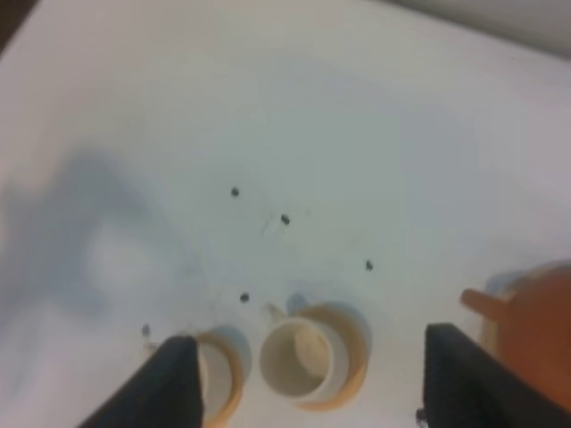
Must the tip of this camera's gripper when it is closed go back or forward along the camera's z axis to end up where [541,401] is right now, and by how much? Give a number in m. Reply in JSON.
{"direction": "back", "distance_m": 0.036}

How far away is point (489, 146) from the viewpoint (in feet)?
1.304

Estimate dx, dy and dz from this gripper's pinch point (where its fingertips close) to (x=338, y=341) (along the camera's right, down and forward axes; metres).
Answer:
(0.033, 0.055, 0.251)

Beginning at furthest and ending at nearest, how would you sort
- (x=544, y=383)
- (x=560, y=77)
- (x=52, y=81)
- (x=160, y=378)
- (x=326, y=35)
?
(x=52, y=81), (x=326, y=35), (x=560, y=77), (x=544, y=383), (x=160, y=378)

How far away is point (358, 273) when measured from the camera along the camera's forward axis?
407 millimetres

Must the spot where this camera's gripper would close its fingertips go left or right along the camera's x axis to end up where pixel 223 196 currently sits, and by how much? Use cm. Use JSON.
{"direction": "left", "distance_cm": 5.9}

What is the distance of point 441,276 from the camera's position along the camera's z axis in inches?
14.95

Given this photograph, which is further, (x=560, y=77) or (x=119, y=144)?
(x=119, y=144)

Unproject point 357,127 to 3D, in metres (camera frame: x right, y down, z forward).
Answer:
(0.062, -0.076, 0.449)

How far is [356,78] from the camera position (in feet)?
1.524

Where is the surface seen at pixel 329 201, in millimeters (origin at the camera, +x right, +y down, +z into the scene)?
(38, -13, 437)

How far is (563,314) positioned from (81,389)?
0.394 m

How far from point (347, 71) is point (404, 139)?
0.089 meters

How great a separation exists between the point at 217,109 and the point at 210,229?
4.83 inches

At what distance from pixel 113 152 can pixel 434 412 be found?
50.6 cm

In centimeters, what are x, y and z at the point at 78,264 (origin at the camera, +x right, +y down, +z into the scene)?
(-20.2, 4.6, 53.4)

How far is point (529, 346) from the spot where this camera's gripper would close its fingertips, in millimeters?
249

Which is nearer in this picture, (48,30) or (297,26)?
(297,26)

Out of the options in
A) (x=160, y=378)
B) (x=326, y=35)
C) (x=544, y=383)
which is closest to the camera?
(x=160, y=378)

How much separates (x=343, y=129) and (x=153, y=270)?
21.2 cm

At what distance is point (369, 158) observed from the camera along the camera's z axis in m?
0.434

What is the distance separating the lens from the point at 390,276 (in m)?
0.395

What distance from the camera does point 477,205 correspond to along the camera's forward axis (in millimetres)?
386

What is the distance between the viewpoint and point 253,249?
45.4cm

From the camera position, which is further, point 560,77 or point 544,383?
point 560,77

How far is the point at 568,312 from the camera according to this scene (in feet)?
1.047

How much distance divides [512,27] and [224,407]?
1.208 feet
